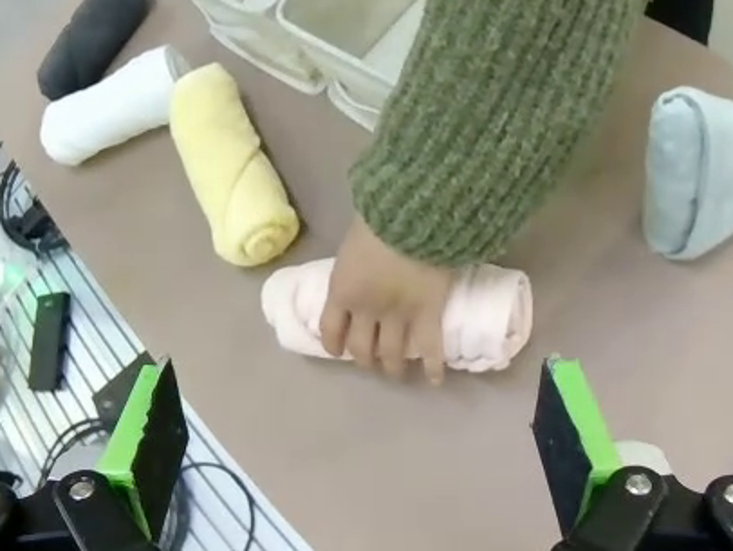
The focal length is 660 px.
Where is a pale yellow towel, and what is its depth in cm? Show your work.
Pixel: (239, 188)
Opposite edges: (192, 183), (262, 152)
Size in the image = √((262 − 192)² + (183 − 152)²) = 77 px
Actual size ≈ 7.8 cm
Depth = focal length × actual size / size in the image = 660 × 7.8 / 77 = 66.9 cm
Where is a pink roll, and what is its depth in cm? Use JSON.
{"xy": [486, 324], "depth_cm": 45.9}
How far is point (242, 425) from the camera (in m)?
0.59
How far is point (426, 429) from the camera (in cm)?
52.7
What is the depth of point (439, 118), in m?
0.37
